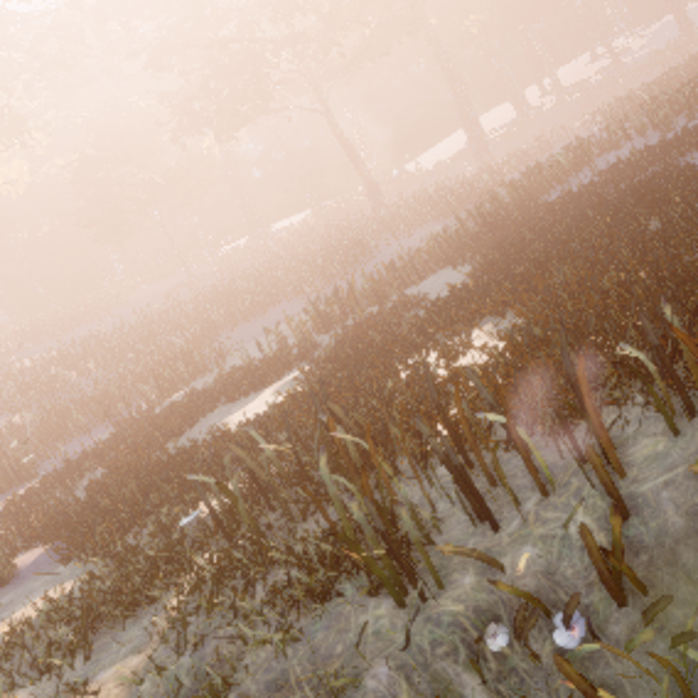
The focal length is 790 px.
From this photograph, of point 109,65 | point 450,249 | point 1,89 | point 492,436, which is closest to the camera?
point 492,436

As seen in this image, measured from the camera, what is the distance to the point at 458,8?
221 ft

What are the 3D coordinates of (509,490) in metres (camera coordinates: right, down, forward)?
(1.34, 1.11, 6.39)

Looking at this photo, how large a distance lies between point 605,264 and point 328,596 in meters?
6.42

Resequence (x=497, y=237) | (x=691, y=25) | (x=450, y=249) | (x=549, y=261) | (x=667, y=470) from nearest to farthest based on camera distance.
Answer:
(x=667, y=470) → (x=549, y=261) → (x=497, y=237) → (x=450, y=249) → (x=691, y=25)

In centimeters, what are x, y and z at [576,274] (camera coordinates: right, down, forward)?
(349, -116, 1154)

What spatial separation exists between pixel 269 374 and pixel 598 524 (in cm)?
1398

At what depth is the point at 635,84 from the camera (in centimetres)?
5629

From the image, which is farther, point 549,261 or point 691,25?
point 691,25

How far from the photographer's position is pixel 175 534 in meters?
10.5

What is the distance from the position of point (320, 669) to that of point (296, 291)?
31.4m

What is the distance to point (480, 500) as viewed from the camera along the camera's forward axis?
20.3ft

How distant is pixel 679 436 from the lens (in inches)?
231

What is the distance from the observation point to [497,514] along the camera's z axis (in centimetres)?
649

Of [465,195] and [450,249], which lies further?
[465,195]

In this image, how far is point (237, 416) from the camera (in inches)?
691

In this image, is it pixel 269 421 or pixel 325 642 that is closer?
pixel 325 642

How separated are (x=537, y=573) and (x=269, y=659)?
2.17 metres

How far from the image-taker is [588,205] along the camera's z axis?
17672 millimetres

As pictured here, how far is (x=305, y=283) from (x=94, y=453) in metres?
15.0

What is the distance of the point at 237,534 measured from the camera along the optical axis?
919 cm

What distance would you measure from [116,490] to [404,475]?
9.43 meters

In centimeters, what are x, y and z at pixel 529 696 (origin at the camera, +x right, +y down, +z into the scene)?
(125, 229, 544)
